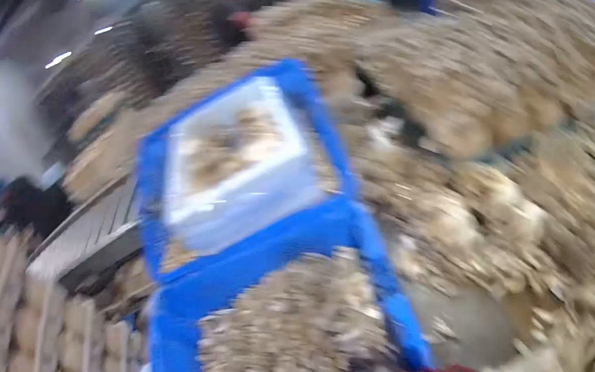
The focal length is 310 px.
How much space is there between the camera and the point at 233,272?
29.95 inches

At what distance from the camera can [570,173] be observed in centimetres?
52.7

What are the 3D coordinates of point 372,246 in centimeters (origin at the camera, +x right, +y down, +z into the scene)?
(14.4, 11.7, 57.8)

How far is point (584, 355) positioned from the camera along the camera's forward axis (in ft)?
0.643

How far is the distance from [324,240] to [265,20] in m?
1.338

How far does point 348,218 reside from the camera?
2.139 feet

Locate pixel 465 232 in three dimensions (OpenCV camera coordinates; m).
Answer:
(0.339, 0.090, 0.558)

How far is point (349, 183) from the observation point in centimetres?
71.0

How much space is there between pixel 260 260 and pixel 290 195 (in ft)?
0.774

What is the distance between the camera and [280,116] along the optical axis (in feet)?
2.285

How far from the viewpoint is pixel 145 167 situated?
3.585 ft

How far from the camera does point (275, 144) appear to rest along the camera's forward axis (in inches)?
25.27

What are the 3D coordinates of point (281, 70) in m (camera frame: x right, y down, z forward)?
(-0.057, -0.331, 0.851)

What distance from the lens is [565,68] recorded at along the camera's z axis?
0.493 meters

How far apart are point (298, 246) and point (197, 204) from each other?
0.908ft
